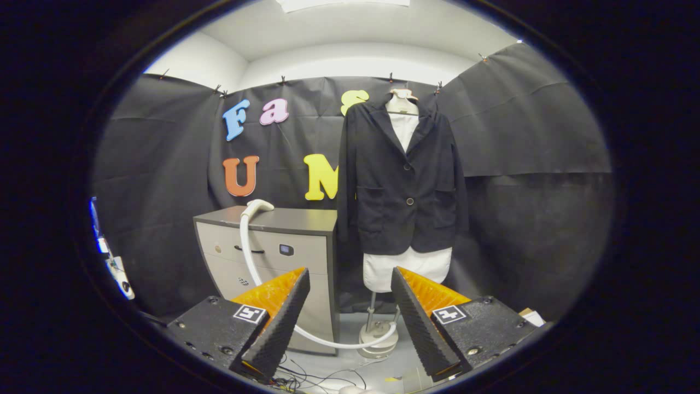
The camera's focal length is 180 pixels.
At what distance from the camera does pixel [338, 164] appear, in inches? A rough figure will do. 24
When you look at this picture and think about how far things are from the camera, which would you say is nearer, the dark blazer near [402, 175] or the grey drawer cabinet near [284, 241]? grey drawer cabinet
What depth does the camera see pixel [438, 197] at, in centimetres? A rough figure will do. 55
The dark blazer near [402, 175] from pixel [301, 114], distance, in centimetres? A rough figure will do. 85
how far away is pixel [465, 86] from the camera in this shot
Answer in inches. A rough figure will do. 25
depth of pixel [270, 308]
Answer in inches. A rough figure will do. 3
